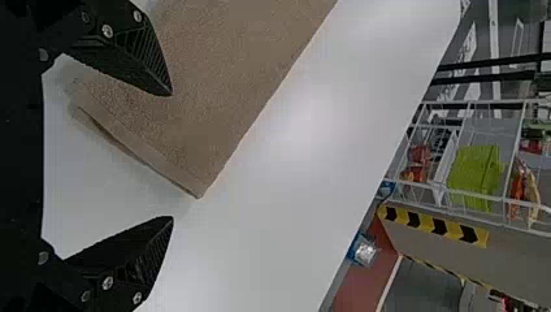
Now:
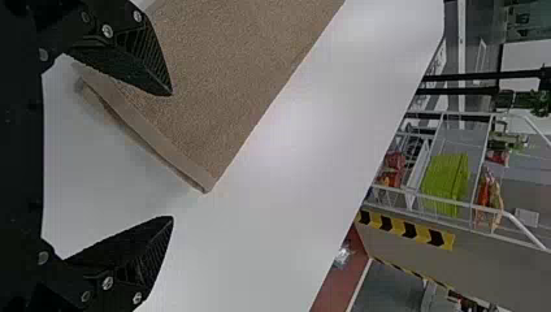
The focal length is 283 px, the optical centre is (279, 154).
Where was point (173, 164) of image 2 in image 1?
[164, 173]
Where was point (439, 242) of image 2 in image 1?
[473, 238]
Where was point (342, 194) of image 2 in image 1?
[348, 193]
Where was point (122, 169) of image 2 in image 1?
[116, 180]
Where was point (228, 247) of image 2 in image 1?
[225, 249]
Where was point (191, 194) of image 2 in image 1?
[184, 199]
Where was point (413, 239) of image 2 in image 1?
[444, 236]
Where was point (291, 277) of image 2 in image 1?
[296, 277]
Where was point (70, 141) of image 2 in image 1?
[65, 157]
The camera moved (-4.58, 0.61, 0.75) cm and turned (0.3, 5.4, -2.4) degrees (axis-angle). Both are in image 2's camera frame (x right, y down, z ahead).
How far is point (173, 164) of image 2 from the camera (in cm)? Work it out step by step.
Same point in image 1: (164, 173)
Lens distortion: small
With the camera's turn undone = (164, 173) rotated by (-0.3, -5.4, 2.4) degrees = (131, 170)
Disparity in x = 131 - 173 = -42 px
Pixels from centre = 131 - 279 = -148 px
Depth = (focal length · move right - pixels from centre · move ahead) / disparity = (283 · (-4.58) - (-148) · 0.75) / (-42) = (-1296.14 - (-111)) / (-42) = -1185.14 / (-42) = 28.2 cm
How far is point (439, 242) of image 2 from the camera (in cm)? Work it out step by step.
Same point in image 1: (473, 238)
Lens distortion: small
With the camera's turn undone = (473, 238) rotated by (-0.3, -5.4, 2.4) degrees = (433, 242)
Disparity in x = 433 - 439 = -6 px, too small to triangulate
Depth ≈ 208.5 cm
